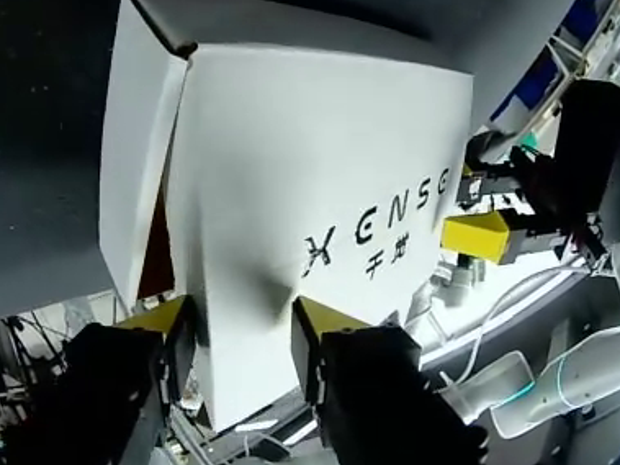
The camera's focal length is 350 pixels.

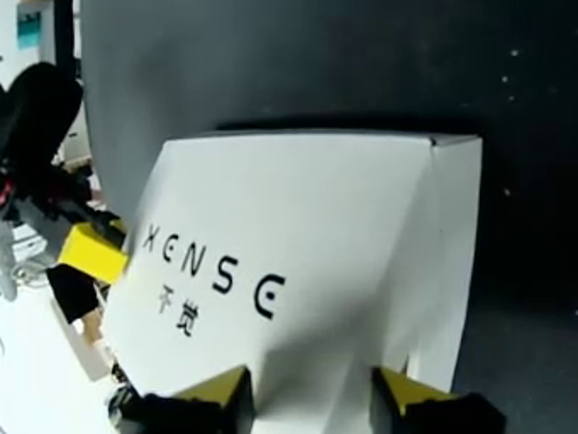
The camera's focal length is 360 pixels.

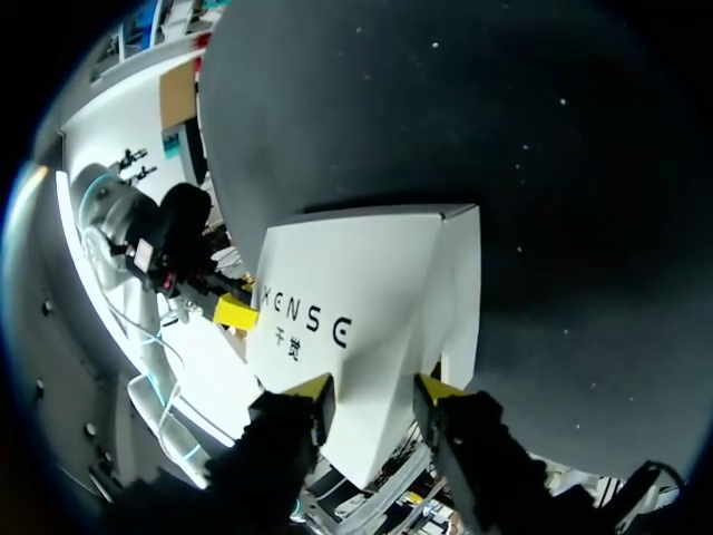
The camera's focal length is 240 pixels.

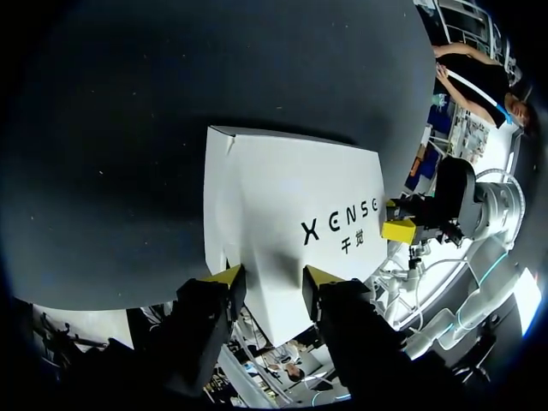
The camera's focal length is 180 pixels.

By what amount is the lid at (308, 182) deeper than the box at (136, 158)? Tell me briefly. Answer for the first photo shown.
0.8 inches.
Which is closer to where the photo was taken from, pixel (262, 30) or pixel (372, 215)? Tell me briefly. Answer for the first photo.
Should be pixel (262, 30).
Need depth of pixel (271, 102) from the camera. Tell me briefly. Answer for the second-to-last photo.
7.0 inches from the camera.
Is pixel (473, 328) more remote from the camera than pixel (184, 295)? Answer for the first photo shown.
yep
